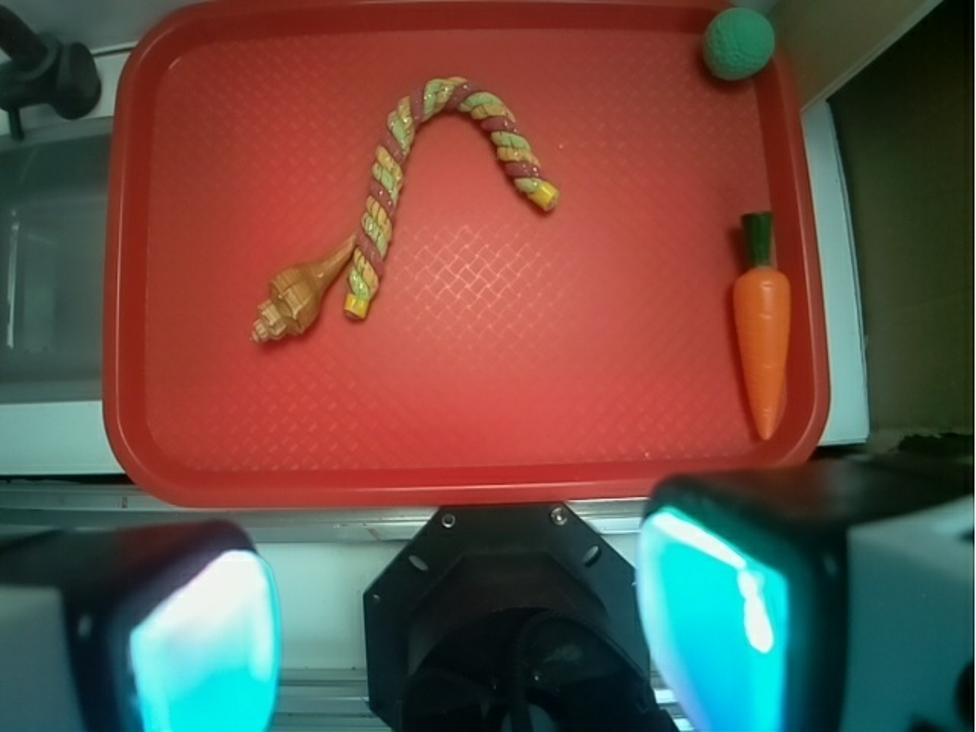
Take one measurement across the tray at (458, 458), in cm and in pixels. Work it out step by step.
Real size ≈ 40.9 cm
Opposite edges: (109, 253), (815, 253)
Size in the image = 815 - 109 = 706 px
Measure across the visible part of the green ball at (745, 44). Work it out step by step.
Real size ≈ 4.2 cm
Opposite edges: (703, 44), (775, 44)
Size in the image = 775 - 703 = 72 px
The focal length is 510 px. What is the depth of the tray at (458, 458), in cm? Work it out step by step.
Depth = focal length × real size / size in the image = 510 × 40.9 / 706 = 29.5 cm
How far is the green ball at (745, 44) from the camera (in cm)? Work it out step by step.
Depth = focal length × real size / size in the image = 510 × 4.2 / 72 = 29.8 cm
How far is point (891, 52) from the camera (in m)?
0.259
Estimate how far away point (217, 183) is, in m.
0.294
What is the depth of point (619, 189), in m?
0.300
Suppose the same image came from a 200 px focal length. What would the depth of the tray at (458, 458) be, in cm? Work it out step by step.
Depth = focal length × real size / size in the image = 200 × 40.9 / 706 = 11.6 cm
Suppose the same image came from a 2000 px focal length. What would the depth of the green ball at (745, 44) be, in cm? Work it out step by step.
Depth = focal length × real size / size in the image = 2000 × 4.2 / 72 = 116.7 cm
